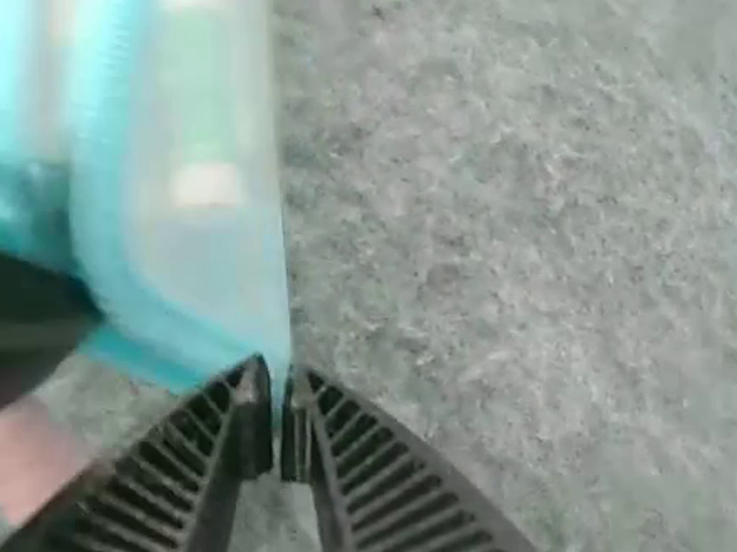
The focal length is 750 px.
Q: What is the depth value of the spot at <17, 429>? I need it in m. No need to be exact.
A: Close to 0.19m.
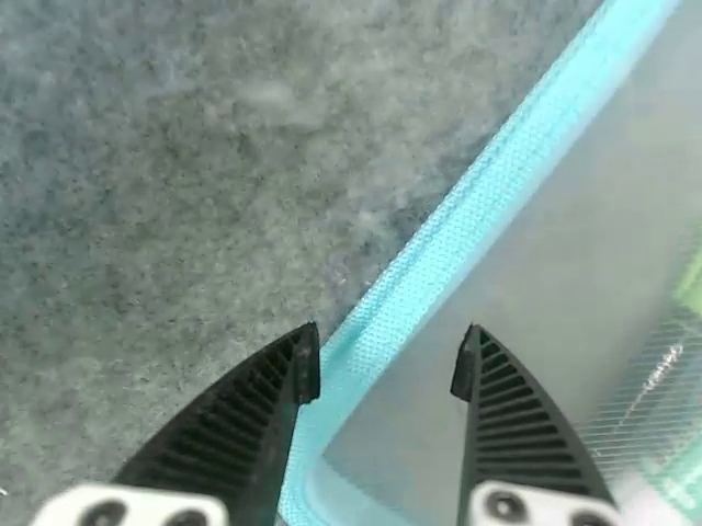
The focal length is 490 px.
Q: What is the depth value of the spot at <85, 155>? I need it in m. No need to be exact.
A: Close to 0.12m.
